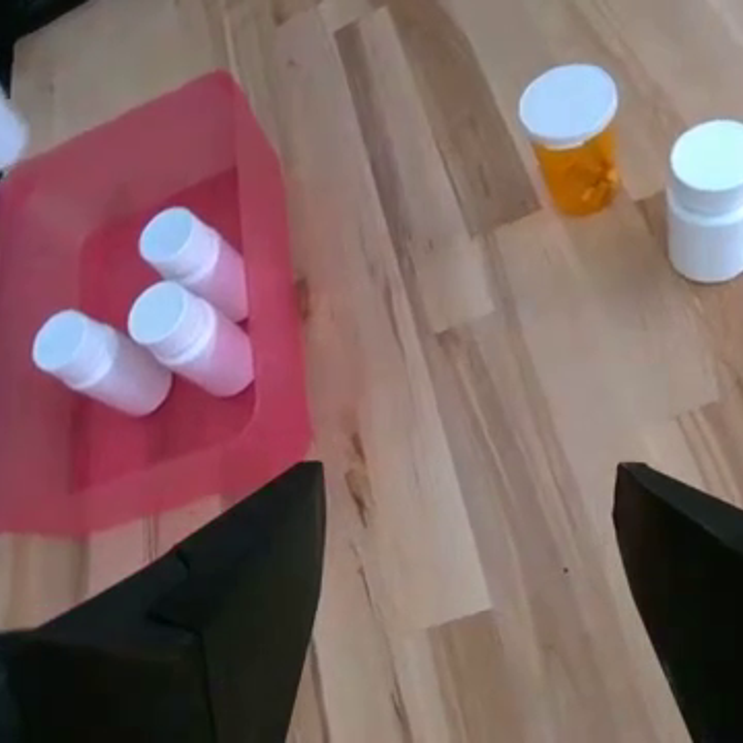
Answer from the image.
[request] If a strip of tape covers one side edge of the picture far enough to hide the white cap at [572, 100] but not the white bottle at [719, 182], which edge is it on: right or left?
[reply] left
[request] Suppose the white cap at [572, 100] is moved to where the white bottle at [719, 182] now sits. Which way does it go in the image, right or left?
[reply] right
